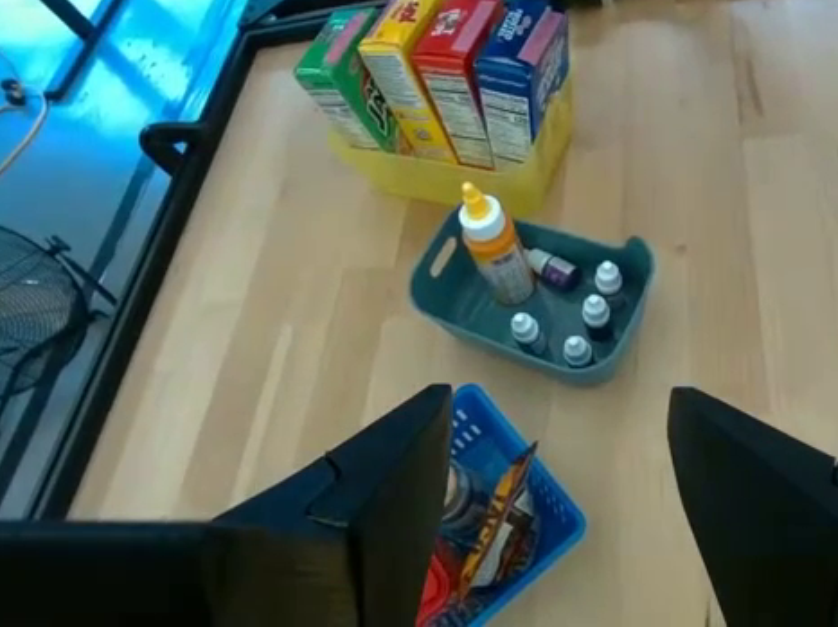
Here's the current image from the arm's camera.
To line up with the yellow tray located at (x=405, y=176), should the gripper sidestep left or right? Left.
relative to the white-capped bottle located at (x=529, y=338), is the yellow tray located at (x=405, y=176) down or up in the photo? Up.
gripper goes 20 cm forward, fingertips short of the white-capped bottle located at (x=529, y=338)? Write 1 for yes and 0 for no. 1
